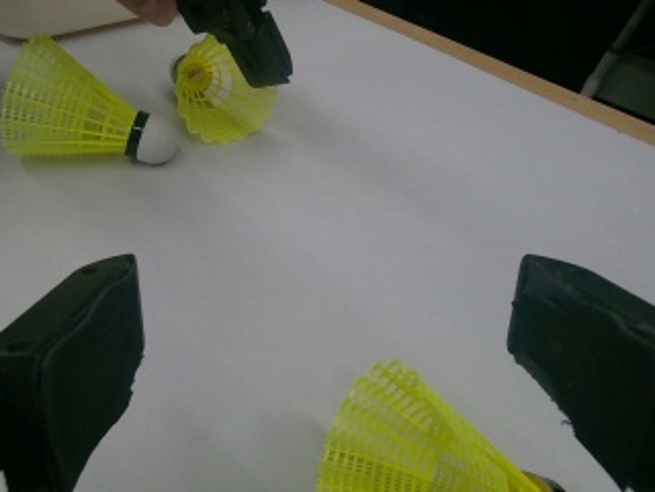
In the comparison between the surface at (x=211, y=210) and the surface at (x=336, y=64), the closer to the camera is the surface at (x=211, y=210).
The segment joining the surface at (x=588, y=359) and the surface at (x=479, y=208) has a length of 21 cm.
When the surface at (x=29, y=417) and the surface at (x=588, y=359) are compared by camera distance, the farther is the surface at (x=588, y=359).
